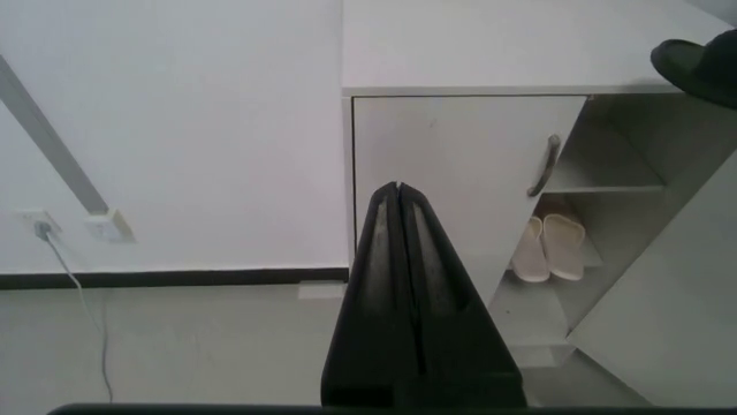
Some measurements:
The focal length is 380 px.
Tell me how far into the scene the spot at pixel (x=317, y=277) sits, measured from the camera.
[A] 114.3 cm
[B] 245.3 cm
A
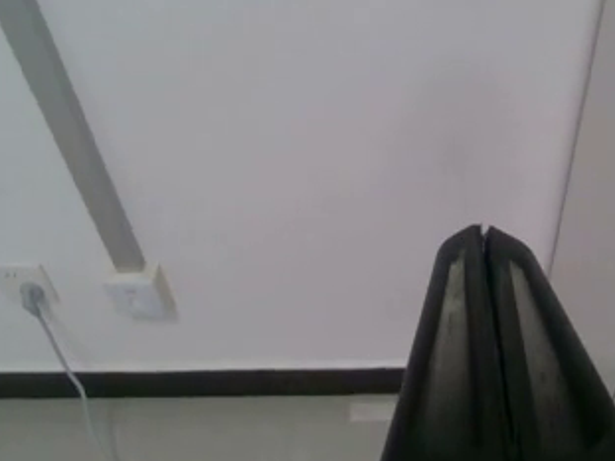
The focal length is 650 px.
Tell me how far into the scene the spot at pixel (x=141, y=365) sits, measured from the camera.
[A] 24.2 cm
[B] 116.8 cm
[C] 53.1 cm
B
